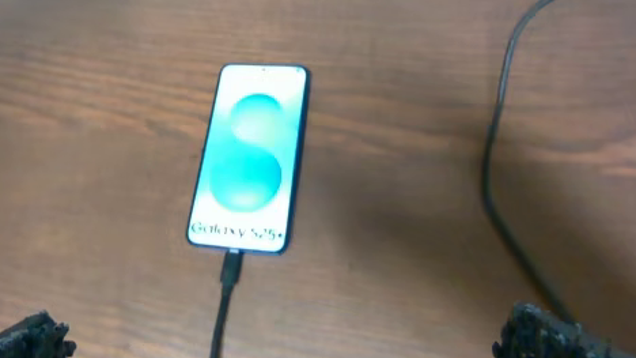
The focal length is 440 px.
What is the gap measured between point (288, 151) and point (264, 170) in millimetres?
24

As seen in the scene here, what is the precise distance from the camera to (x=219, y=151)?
335 mm

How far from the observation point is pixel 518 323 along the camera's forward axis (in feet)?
0.302

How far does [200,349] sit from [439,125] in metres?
0.240

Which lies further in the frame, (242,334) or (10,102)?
(10,102)

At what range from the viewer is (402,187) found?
1.086 feet

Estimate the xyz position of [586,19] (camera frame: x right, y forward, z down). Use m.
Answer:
(0.216, 0.387, -0.129)

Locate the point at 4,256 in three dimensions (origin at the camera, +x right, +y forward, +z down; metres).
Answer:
(-0.243, 0.314, 0.060)

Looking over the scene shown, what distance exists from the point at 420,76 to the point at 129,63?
0.252 metres

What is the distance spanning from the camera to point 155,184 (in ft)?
1.102

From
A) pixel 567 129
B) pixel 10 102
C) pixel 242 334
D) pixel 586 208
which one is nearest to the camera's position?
pixel 242 334

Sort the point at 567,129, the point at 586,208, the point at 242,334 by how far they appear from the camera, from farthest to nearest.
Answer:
the point at 567,129, the point at 586,208, the point at 242,334

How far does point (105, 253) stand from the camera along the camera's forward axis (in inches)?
12.36

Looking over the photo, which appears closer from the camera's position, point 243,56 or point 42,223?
point 42,223

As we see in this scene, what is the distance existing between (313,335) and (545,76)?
0.876ft

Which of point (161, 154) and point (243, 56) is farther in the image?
point (243, 56)

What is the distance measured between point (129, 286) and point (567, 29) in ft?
1.309

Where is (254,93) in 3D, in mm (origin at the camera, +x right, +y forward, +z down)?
(-52, 356, -69)

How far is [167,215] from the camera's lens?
1.067 ft

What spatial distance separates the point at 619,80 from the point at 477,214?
15.8 cm

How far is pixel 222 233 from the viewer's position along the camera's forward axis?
312 mm

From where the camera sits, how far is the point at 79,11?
1.344 feet

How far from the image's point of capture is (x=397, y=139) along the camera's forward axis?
34.7 cm
